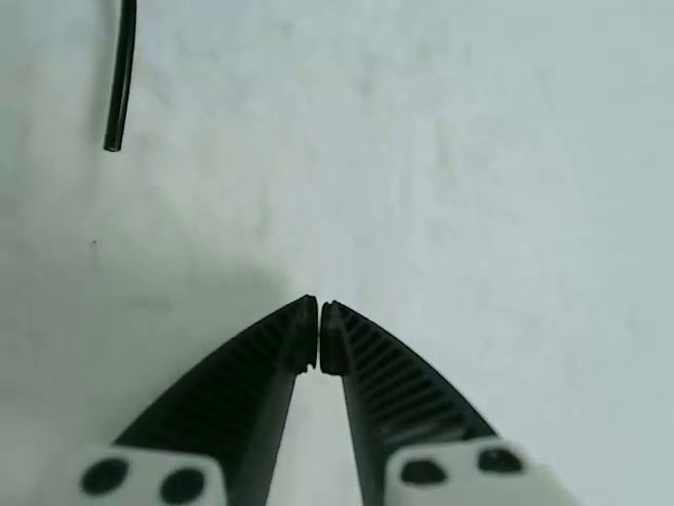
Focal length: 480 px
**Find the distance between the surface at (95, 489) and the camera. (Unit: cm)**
7.2 cm

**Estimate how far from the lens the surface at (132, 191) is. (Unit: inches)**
5.5 in

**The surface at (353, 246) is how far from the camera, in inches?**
6.1 in

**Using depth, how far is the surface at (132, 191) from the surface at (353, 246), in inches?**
2.7 in

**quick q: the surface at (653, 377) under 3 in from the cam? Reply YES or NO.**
NO

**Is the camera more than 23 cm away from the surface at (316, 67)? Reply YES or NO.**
NO

